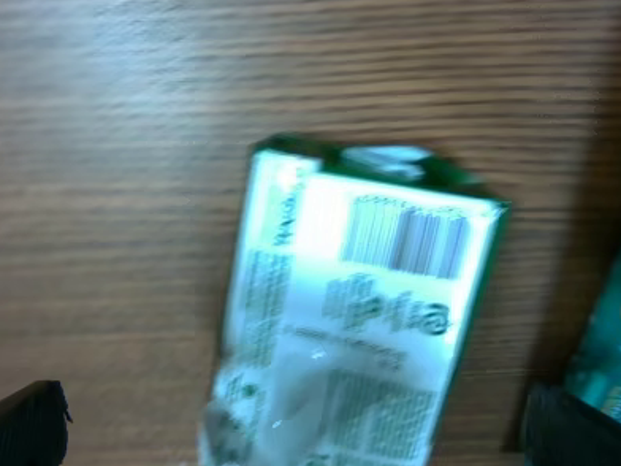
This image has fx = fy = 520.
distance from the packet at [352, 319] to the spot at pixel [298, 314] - 0.012 m
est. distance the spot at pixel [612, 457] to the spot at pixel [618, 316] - 0.066 m
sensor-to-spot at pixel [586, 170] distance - 0.130 m
